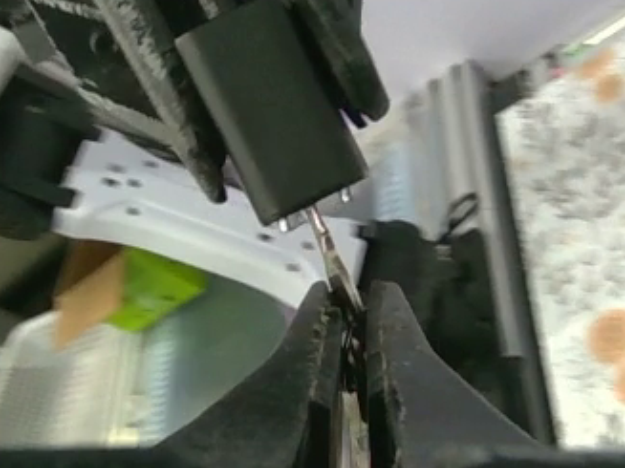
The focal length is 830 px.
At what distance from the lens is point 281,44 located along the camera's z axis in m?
0.123

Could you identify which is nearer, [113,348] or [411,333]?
[411,333]

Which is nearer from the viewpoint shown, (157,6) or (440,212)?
(157,6)

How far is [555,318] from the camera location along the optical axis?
2.020 ft

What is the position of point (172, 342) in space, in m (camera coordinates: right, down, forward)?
(-0.166, 0.130, 1.016)

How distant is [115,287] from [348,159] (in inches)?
33.33

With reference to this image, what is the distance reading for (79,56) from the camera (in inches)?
7.15

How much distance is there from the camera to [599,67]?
0.692 m

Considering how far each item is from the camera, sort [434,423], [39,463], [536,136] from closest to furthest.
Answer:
[39,463] → [434,423] → [536,136]

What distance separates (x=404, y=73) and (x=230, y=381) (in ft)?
1.224

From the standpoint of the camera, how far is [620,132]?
64.5cm

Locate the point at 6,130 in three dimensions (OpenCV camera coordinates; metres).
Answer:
(-0.178, -0.061, 0.491)

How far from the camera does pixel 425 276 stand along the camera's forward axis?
588mm

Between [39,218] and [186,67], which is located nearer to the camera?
[186,67]

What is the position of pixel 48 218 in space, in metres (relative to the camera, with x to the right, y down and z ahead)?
(-0.158, -0.010, 0.510)

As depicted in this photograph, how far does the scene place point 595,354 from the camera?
576 mm

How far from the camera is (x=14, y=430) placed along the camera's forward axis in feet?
4.517

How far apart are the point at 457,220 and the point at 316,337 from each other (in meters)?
0.632

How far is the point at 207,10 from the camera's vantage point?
13.0cm

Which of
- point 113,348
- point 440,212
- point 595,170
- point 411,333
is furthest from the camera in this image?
point 113,348

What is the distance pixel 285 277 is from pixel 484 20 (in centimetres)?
38.6

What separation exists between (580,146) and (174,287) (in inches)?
20.64

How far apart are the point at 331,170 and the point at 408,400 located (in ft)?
0.163
